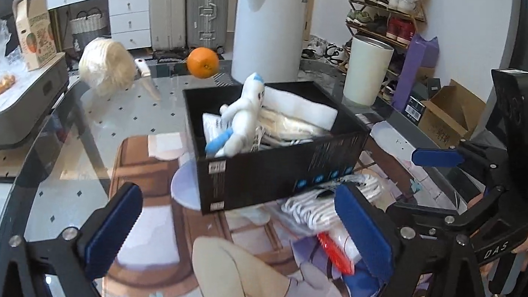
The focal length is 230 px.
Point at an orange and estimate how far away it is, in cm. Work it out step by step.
Pixel: (203, 63)
Endpoints: (186, 62), (218, 62)
Apparent span = 218 - 186 = 32 px
Physical span ≈ 6.4 cm
Distance = focal length * physical span / apparent span = 230 * 6.4 / 32 = 46.0 cm
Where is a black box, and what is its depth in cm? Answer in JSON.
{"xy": [278, 168], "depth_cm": 19.0}
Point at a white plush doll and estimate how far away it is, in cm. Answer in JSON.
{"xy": [241, 117], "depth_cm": 20.2}
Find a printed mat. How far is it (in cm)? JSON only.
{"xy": [173, 276], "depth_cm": 14.6}
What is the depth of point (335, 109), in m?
0.26
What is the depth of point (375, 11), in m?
1.46
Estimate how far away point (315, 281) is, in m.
0.15
